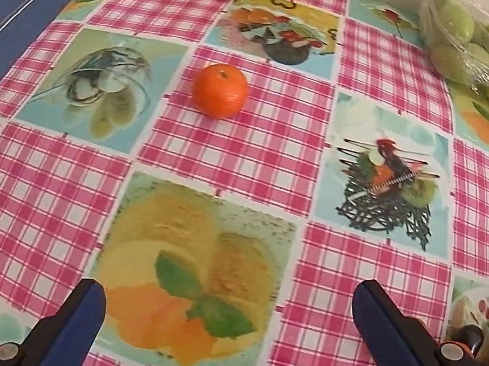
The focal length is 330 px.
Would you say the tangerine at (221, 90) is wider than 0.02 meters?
yes
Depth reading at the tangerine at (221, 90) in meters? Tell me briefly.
0.215 meters from the camera.
